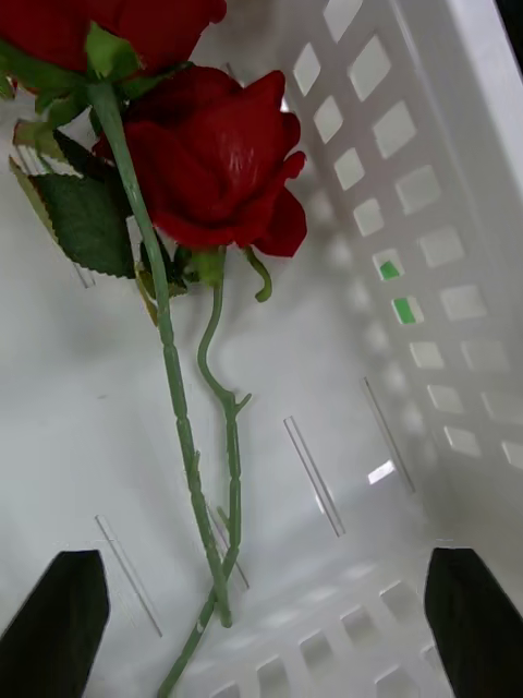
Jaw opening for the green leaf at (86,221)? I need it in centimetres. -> 2.4cm
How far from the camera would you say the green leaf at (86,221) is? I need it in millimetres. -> 158mm
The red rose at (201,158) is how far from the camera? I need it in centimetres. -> 15.1cm
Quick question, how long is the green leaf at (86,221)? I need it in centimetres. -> 3.8cm
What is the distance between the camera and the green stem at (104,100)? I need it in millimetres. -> 136mm
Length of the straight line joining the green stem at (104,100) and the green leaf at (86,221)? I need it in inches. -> 1.6in
